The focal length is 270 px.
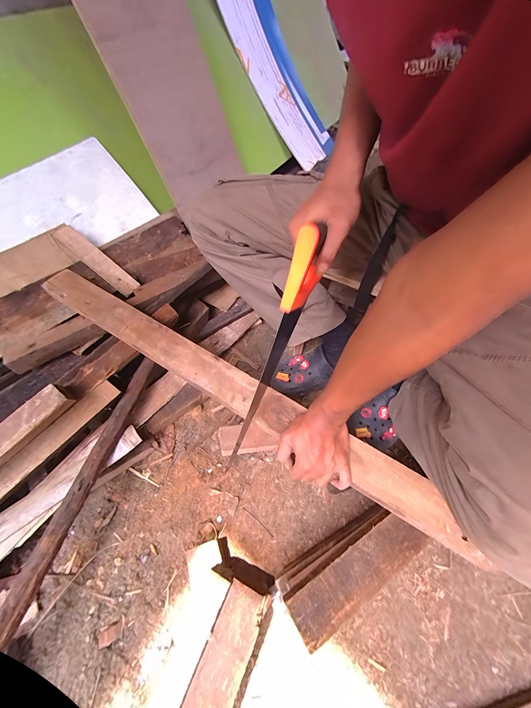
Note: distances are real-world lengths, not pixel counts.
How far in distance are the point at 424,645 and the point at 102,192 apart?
1.177 metres

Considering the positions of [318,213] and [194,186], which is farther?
[194,186]

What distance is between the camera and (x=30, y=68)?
63.3 centimetres

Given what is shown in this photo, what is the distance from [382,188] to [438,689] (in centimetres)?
78.5

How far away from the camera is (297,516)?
0.548m

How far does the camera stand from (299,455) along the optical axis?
0.403 m

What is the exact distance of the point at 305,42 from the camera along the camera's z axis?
4.372ft

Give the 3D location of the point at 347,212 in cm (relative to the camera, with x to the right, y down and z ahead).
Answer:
(9.3, -16.1, 30.9)

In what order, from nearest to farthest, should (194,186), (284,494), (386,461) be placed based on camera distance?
(386,461), (284,494), (194,186)

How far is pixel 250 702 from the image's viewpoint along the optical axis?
1.367 ft

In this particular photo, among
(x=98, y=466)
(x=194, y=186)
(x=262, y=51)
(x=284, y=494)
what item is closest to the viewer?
(x=98, y=466)

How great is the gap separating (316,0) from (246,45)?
672mm

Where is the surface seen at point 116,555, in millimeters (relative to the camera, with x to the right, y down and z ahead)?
(-285, 386, 521)

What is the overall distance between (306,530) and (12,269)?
82.7 cm

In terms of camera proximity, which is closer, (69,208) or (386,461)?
(386,461)

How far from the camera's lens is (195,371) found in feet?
1.620

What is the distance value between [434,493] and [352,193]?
0.426 meters

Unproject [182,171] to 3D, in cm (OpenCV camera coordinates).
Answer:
(-24.3, -53.2, 79.5)

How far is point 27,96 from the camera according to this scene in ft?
2.110

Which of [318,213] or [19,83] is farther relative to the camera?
[19,83]

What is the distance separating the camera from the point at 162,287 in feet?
2.190

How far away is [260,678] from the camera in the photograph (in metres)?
0.429

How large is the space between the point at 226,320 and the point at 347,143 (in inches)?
19.56
